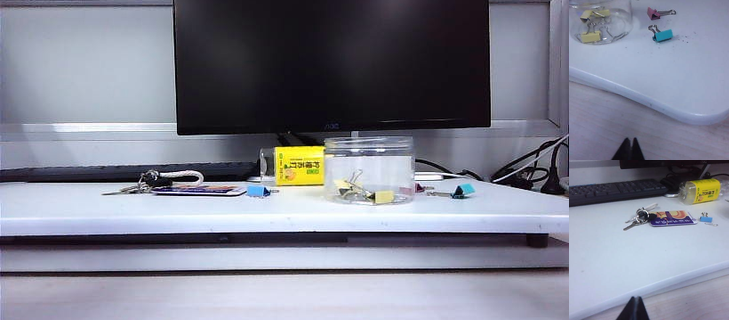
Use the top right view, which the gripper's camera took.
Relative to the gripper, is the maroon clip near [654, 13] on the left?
No.
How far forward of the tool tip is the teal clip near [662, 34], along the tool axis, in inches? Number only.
7.2
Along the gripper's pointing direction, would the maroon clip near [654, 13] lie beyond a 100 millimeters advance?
Yes.
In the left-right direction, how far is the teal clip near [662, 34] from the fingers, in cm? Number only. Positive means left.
-2.3
